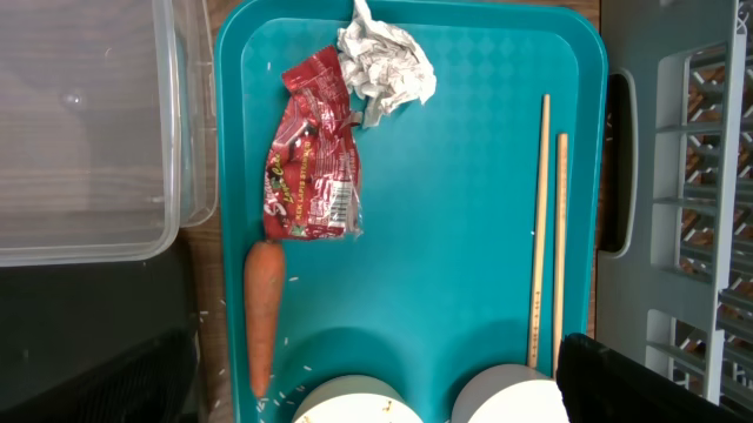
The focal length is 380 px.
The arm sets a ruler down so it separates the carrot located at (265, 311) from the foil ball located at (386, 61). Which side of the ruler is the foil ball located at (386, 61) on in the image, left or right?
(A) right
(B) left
A
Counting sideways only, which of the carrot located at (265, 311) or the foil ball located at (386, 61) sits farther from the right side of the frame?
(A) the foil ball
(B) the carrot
B
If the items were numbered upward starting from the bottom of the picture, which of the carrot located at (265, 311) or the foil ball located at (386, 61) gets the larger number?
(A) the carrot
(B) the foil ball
B
